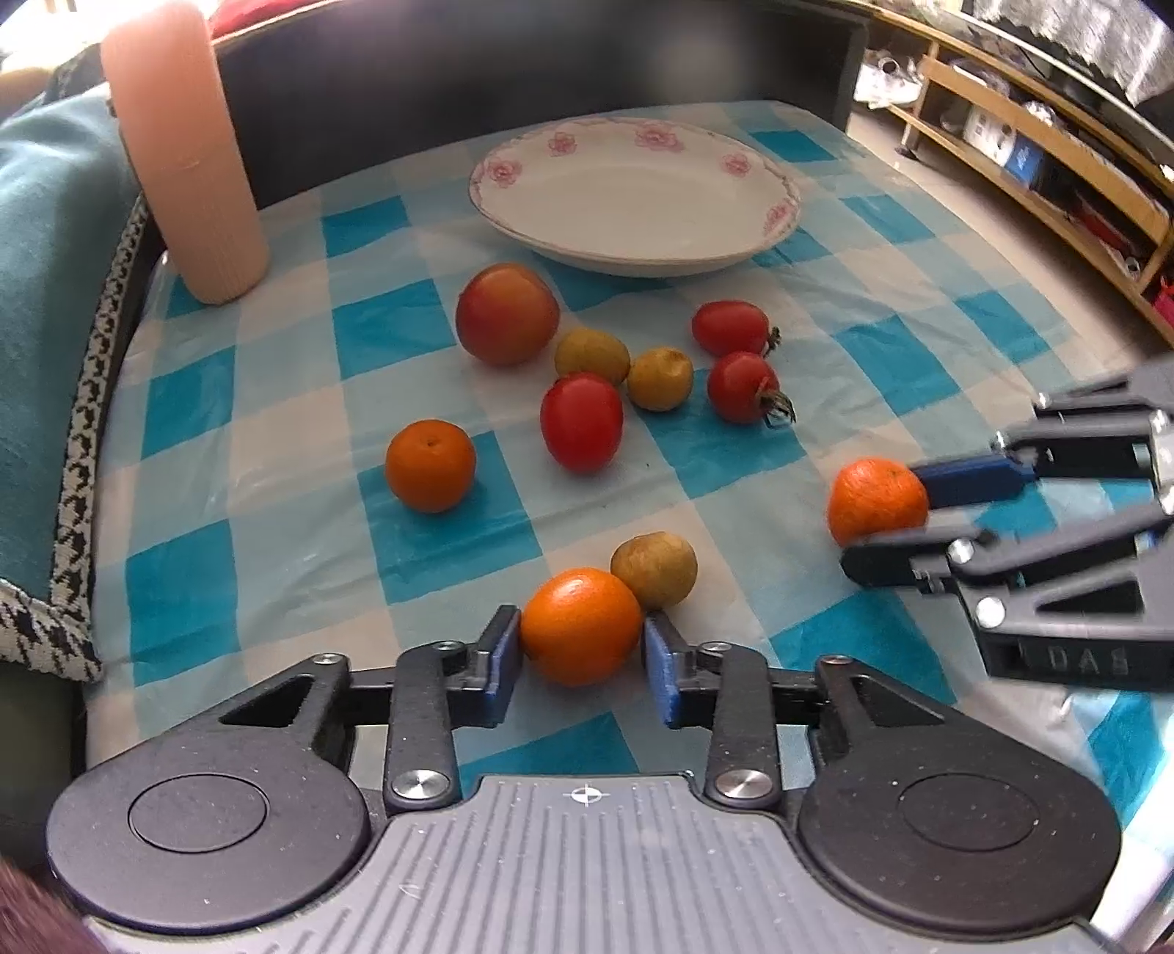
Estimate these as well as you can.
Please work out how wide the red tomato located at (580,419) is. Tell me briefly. Best guess: 2.9 cm.
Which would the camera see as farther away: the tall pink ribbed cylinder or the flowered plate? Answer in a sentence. The flowered plate is further.
